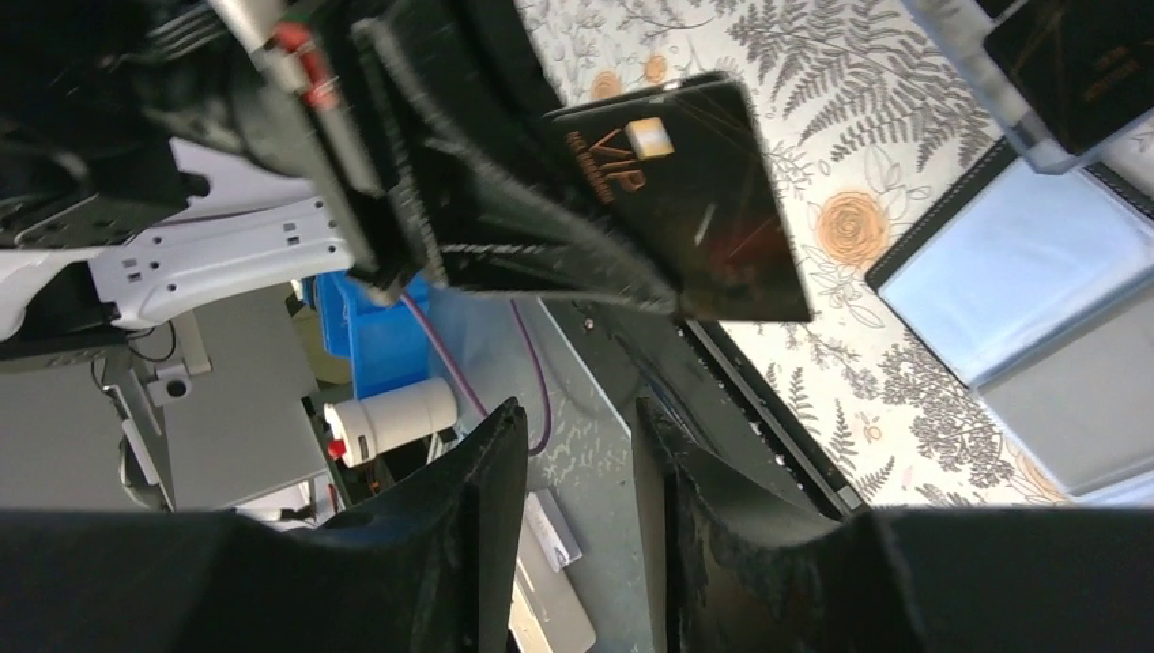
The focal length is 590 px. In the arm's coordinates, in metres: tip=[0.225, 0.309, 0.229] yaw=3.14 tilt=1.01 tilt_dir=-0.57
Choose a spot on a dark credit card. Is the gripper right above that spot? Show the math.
Dark credit card: at (663, 148)
Where the gripper would land: (961, 260)
Error right in the image ≈ -0.011 m
Error up in the image ≈ 0.059 m
Image right, in the arm's axes = (cos(yaw), sin(yaw)) = (cos(3.14), sin(3.14)) = (-1.000, 0.002)
Image up, in the arm's axes = (-sin(yaw), cos(yaw)) = (-0.002, -1.000)
Move = error right × image right + error up × image up = -0.011 × (-1.000, 0.002) + 0.059 × (-0.002, -1.000) = (0.011, -0.059) m
Goal = tip + move = (0.225, 0.309) + (0.011, -0.059) = (0.236, 0.250) m
Length of the move = √(0.011² + (-0.059)²) = 0.060 m
Lined up (within 0.02 m)? 0.060 ≥ 0.02, so no
